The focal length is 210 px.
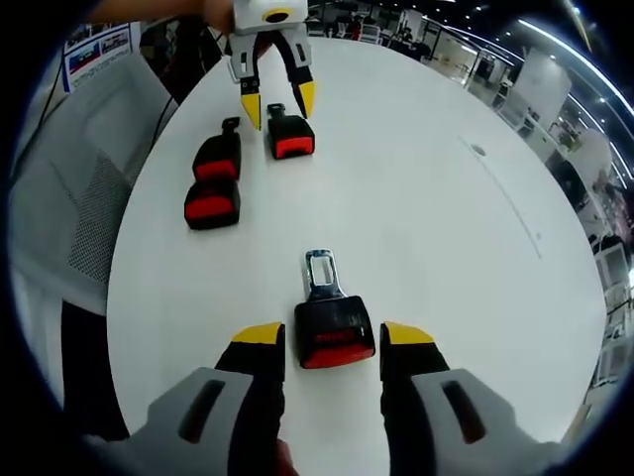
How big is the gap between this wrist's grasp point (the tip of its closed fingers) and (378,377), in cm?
5.9

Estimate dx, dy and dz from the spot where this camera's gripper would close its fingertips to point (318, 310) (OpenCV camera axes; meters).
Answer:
(-0.007, -0.014, 0.007)

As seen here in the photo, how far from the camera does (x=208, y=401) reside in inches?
1.78

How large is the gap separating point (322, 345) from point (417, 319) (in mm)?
90

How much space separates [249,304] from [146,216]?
0.170m

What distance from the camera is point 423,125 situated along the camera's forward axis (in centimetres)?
36.4

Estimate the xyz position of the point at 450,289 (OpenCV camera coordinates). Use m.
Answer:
(0.125, 0.050, 0.177)

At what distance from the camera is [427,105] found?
441 mm

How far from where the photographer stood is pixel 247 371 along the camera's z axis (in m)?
0.066

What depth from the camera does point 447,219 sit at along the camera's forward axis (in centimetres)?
22.4

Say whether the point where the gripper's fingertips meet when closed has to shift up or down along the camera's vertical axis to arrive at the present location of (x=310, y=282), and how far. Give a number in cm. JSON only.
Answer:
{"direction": "up", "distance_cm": 2.8}

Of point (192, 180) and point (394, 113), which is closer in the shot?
point (192, 180)

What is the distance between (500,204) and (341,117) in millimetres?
321

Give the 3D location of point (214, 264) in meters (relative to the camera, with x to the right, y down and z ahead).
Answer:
(-0.094, 0.023, 0.165)

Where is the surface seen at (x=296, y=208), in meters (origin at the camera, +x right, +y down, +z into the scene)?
(-0.026, -0.029, 0.206)

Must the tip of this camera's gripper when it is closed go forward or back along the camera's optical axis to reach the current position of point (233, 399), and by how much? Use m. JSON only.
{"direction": "back", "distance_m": 0.078}

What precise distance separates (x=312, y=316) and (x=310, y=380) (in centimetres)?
5.2

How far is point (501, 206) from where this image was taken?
265 mm

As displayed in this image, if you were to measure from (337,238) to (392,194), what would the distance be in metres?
0.094

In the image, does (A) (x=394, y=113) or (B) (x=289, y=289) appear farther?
(A) (x=394, y=113)

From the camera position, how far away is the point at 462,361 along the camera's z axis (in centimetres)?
13.8

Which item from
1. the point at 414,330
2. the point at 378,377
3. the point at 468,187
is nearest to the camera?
the point at 414,330

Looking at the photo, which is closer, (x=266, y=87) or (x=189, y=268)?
(x=189, y=268)

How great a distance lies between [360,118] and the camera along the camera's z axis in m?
0.329

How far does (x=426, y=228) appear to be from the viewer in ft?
0.695

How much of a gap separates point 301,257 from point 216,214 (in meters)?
0.084

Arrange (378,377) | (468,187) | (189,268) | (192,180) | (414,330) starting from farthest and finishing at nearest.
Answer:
(468,187)
(192,180)
(189,268)
(378,377)
(414,330)
